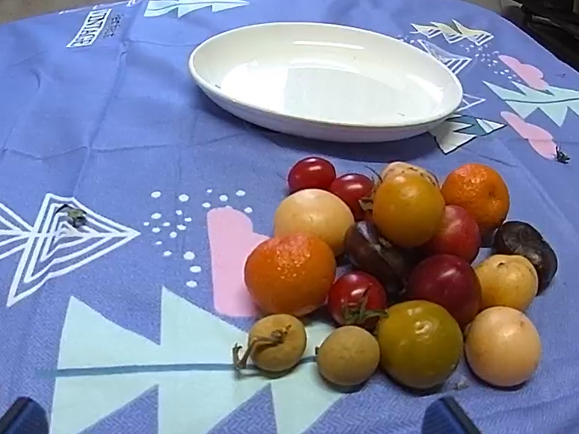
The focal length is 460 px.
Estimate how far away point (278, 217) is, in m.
0.260
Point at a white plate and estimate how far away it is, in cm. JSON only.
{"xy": [326, 81], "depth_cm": 42.4}
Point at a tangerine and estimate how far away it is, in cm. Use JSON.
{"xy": [289, 270], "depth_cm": 21.6}
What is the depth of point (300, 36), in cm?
47.3
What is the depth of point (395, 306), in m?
0.205
